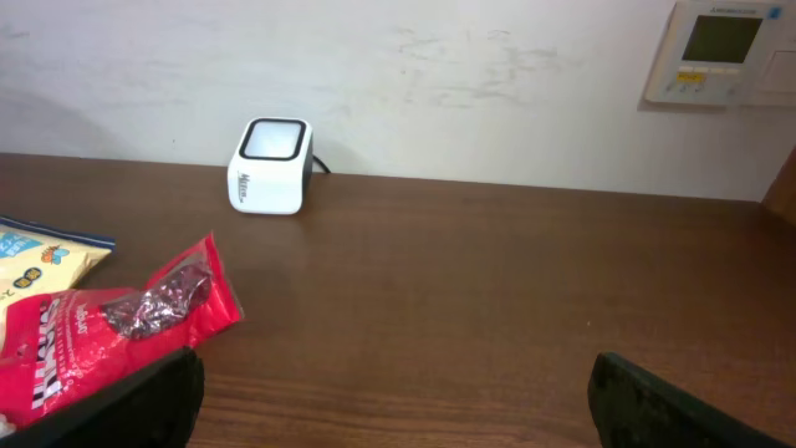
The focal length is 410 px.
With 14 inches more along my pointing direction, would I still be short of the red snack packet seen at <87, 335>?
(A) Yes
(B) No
B

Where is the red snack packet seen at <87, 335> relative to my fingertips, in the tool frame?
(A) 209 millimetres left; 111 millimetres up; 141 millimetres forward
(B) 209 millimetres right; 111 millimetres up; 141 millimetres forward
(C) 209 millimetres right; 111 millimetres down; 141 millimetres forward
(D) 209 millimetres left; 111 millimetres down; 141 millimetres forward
D

